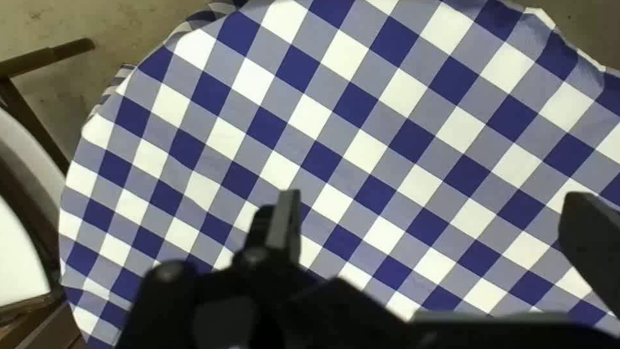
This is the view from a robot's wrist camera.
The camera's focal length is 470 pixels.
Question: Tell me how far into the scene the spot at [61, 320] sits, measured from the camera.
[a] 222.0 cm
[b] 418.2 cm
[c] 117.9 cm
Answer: [c]

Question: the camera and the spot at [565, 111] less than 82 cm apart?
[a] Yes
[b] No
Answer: [a]

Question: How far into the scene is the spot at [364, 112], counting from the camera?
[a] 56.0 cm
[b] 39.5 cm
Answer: [a]

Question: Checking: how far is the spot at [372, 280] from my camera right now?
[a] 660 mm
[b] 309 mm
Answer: [a]

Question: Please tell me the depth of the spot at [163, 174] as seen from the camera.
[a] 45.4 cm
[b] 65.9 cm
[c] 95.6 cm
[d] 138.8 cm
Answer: [b]

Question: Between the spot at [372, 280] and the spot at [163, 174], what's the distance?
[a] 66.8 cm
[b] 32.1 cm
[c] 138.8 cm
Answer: [b]

